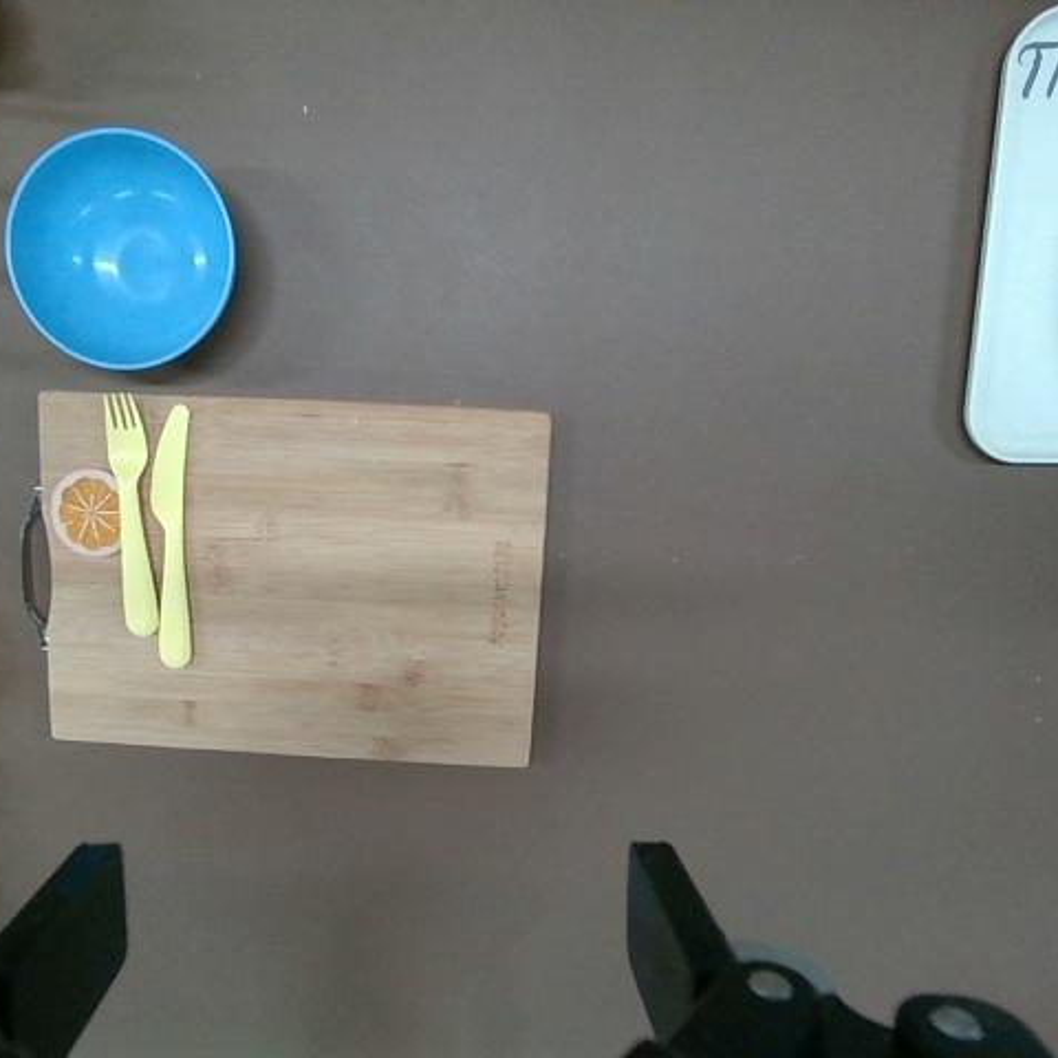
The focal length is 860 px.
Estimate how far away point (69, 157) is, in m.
0.482
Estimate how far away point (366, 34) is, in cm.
50.9
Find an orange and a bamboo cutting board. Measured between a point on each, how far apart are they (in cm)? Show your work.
Orange: pixel (84, 508), depth ≈ 54.5 cm
Bamboo cutting board: pixel (364, 538), depth ≈ 54.7 cm
Gap across the image ≈ 18.0 cm
Depth gap = 54.7 - 54.5 = 0.2 cm
Total distance = √(gap across the image² + depth gap²) = √(18.0² + 0.2²) = 18.0 cm
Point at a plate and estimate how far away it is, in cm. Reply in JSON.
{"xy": [1050, 358], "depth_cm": 52.5}
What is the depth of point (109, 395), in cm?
53.2
